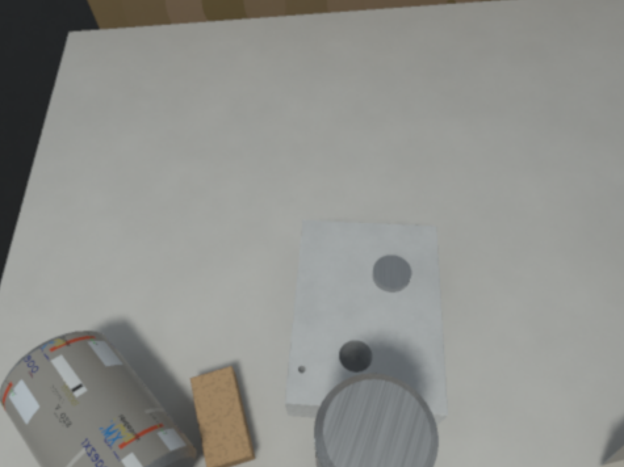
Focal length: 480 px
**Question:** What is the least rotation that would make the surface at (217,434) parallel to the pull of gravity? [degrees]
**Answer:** 90 degrees

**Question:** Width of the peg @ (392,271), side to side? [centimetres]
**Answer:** 2.7 cm

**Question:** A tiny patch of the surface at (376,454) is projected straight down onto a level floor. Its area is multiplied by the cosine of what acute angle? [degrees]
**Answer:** 0 degrees

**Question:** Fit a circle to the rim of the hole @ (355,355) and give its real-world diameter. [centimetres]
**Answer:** 2.2 cm

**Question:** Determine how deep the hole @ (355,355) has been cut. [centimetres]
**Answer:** 3.6 cm

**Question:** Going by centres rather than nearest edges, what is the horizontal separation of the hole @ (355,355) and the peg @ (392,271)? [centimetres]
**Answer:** 6.7 cm

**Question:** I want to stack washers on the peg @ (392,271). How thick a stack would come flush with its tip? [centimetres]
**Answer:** 0.6 cm

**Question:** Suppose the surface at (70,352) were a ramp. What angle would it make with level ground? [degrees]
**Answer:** 29 degrees

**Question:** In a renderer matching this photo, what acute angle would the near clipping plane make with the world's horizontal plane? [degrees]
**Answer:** 34 degrees

